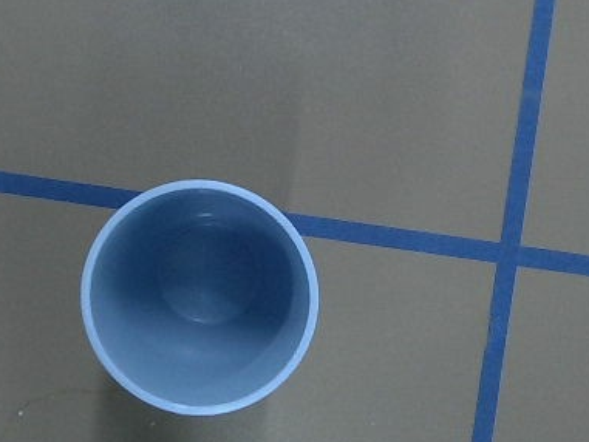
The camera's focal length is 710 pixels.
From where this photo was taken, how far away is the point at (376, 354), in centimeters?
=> 35.1cm
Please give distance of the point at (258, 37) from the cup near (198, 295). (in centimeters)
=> 12.8cm
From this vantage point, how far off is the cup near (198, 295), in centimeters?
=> 34.1cm
